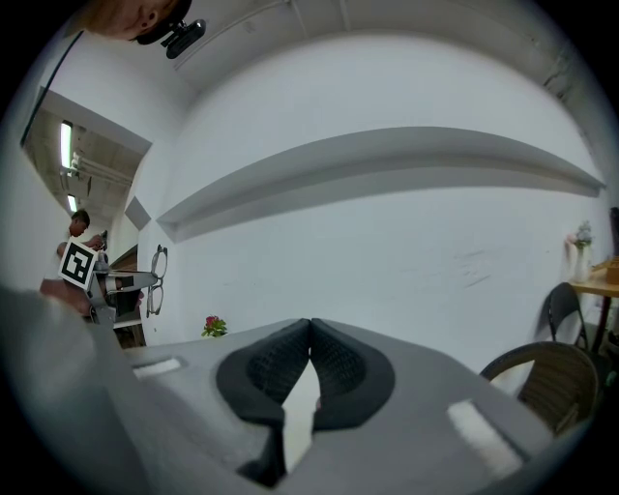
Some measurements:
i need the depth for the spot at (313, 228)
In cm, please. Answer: 55.8
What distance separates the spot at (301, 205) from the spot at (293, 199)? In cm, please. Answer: 4.7
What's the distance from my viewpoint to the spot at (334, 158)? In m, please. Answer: 0.505
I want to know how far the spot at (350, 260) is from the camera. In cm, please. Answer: 50.6
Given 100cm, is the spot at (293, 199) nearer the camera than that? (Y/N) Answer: Y
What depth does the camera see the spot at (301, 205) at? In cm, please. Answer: 58.3
